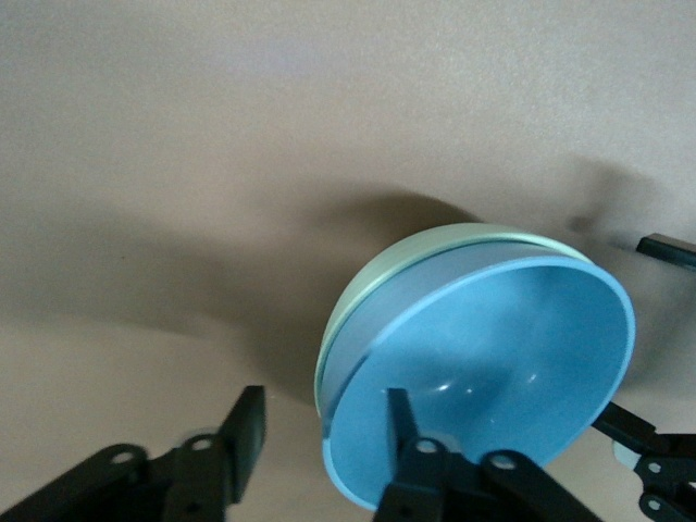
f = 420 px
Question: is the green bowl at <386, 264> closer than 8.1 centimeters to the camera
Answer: No.

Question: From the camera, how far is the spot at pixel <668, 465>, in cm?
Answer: About 20.3 centimeters.

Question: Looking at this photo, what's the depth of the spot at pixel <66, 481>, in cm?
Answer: About 9.9 centimeters.

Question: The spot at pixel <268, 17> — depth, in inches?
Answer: About 6.2 inches.

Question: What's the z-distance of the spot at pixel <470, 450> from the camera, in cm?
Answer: About 21.2 centimeters.

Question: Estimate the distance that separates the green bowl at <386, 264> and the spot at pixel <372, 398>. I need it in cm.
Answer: About 7.9 centimeters.

